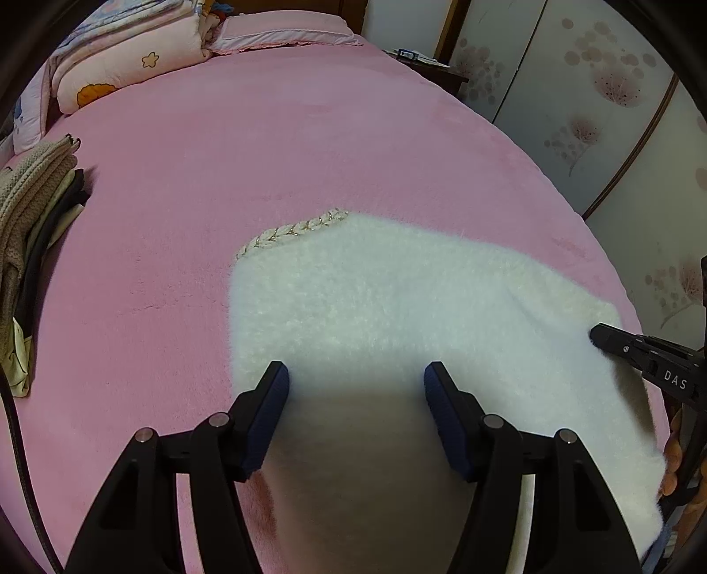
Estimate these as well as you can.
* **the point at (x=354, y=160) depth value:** 27.2 centimetres
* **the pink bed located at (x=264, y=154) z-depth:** 25.9 centimetres
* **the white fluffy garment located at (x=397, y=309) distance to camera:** 14.9 centimetres
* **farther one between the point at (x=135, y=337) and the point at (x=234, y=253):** The point at (x=234, y=253)
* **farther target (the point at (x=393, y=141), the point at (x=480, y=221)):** The point at (x=393, y=141)
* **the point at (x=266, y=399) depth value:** 8.7 centimetres
